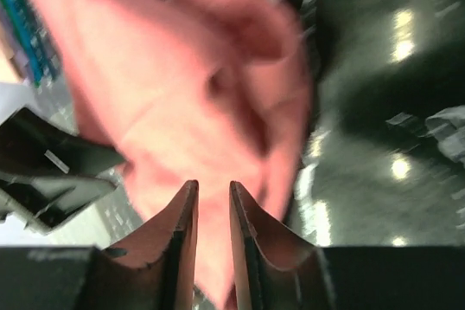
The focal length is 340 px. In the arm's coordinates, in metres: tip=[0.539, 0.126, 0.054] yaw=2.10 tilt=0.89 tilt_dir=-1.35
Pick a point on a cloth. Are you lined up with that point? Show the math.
Cloth: at (189, 80)
Where the gripper would land if lowered straight down: (251, 161)
Error right in the picture ≈ -0.020 m
Error up in the picture ≈ 0.042 m
Picture right, in the arm's axes = (cos(yaw), sin(yaw)) = (cos(2.10), sin(2.10)) = (-0.505, 0.863)
Picture up, in the arm's axes = (-sin(yaw), cos(yaw)) = (-0.863, -0.505)
Move = error right · picture right + error up · picture up = -0.020 · (-0.505, 0.863) + 0.042 · (-0.863, -0.505) = (-0.026, -0.038) m
Target = tip + move = (0.539, 0.126) + (-0.026, -0.038) = (0.513, 0.088) m
Distance to move = √((-0.026)² + (-0.038)²) = 0.046 m
Lined up (within 0.02 m)? 0.046 ≥ 0.02, so no
